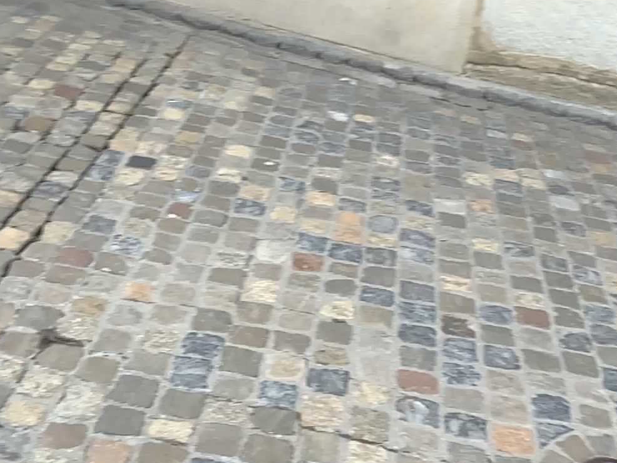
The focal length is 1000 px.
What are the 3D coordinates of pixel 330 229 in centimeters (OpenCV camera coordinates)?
(7, -1, 299)

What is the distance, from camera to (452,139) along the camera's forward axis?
3826 mm

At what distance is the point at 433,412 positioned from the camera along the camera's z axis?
2242mm

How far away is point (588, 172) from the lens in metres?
3.74

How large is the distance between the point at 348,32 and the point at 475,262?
182 centimetres

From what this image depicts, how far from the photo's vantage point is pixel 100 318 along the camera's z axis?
2.40 meters

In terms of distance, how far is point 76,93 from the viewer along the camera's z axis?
11.7 feet

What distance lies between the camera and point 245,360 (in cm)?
233

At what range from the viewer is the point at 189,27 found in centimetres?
445

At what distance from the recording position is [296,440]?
6.88 ft

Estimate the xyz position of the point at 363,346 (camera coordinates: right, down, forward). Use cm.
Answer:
(13, 28, 245)

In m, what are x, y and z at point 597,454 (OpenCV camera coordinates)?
(0.64, 0.50, 2.18)

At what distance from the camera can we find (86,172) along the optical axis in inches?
120
